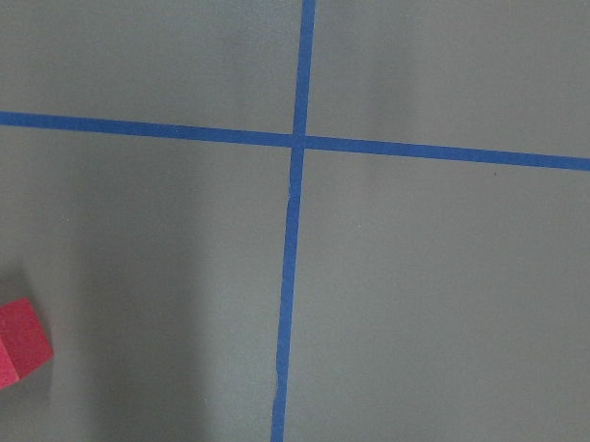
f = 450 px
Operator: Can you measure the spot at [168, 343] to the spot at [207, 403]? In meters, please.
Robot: 0.058 m.
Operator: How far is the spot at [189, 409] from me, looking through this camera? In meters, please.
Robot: 0.353 m.
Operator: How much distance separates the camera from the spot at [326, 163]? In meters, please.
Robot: 0.345 m.
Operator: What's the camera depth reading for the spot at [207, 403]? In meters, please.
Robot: 0.353 m.
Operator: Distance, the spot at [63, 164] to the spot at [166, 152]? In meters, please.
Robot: 0.076 m.
